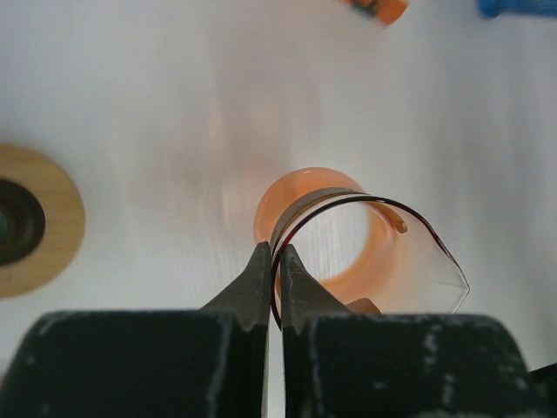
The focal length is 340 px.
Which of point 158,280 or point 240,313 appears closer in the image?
point 240,313

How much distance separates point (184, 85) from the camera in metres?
0.283

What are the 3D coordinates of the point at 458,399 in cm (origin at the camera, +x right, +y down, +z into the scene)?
(1.5, 1.6, 2.9)

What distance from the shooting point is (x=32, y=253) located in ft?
0.851

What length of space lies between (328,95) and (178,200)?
0.167 meters

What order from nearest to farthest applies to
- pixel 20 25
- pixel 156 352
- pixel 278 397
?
pixel 156 352, pixel 278 397, pixel 20 25

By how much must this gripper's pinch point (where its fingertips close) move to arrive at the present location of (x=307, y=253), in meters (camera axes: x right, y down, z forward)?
(0.027, 0.022, 0.175)

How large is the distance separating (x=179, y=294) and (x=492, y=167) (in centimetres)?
35.4

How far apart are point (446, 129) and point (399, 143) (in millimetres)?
58

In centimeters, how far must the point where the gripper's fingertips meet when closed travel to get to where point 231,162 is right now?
16.8

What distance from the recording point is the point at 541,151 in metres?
0.390

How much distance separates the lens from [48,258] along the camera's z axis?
10.34 inches

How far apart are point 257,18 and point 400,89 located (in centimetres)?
15.2

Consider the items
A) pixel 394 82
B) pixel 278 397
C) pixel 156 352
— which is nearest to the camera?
pixel 156 352

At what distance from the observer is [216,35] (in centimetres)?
28.5

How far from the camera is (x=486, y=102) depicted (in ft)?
1.188

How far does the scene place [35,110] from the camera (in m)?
0.257

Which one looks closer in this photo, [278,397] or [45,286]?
[278,397]

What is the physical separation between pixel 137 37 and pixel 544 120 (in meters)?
0.433

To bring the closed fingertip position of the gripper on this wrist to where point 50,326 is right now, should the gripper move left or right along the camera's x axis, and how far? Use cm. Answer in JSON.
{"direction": "left", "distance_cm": 2.1}

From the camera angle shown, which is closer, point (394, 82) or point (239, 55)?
point (239, 55)

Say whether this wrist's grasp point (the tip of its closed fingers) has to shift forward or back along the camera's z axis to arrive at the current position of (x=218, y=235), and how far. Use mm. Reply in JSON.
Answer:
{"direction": "forward", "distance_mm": 155}

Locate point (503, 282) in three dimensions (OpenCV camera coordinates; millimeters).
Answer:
(262, 83, 397)

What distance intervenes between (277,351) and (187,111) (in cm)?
23.9

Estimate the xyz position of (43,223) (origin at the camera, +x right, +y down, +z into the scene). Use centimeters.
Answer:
(-18.2, 0.9, 25.8)

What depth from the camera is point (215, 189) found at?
0.980ft

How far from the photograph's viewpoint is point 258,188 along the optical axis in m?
0.309
